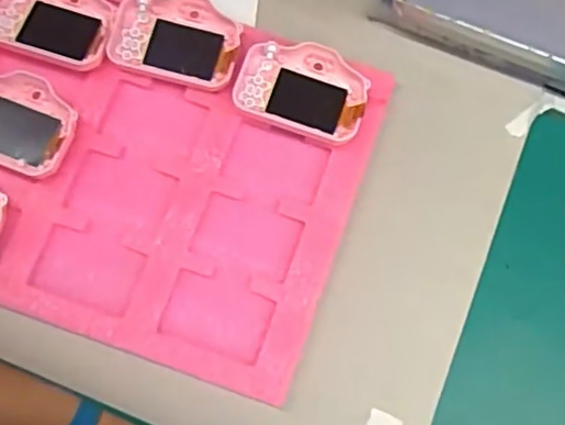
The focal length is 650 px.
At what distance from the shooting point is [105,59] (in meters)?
0.434

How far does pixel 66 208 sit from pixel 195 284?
97mm

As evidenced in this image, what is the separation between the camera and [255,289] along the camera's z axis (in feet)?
1.342

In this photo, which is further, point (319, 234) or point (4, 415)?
point (4, 415)

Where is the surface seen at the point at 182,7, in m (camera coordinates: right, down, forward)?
(-0.068, -0.139, 0.442)

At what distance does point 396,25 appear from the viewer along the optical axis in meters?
0.455

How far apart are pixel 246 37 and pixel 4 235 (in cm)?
20.1

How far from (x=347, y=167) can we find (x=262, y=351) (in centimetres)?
13.0

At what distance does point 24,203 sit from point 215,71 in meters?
0.150

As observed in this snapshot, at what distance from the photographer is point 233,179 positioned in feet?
1.398

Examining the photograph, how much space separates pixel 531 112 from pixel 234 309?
24.1 centimetres

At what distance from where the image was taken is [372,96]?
1.425ft

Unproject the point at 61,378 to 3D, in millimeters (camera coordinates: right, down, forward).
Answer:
(-136, 103, 411)

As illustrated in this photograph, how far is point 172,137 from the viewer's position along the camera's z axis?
1.425 feet

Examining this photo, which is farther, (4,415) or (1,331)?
(4,415)

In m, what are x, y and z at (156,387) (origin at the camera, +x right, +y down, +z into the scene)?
(-0.077, 0.107, 0.406)

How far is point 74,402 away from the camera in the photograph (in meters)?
0.513

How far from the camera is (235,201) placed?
0.424m

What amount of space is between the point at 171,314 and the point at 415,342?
0.154 metres

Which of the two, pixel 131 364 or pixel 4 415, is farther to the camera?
pixel 4 415

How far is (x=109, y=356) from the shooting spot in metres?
0.410
